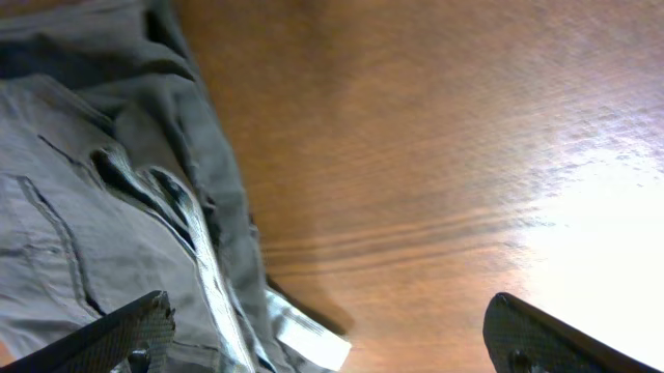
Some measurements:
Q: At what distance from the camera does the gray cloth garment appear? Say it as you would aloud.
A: Eighteen centimetres.
